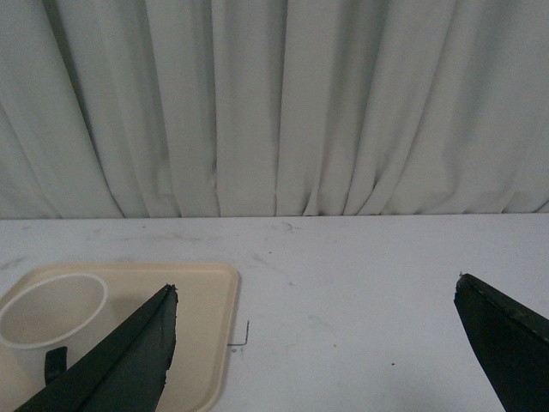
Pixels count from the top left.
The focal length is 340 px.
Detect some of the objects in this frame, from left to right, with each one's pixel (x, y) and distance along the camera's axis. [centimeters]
white cup: [17, 335], 31.9 cm
gray curtain: [130, 108], 48.0 cm
beige tray: [207, 293], 46.2 cm

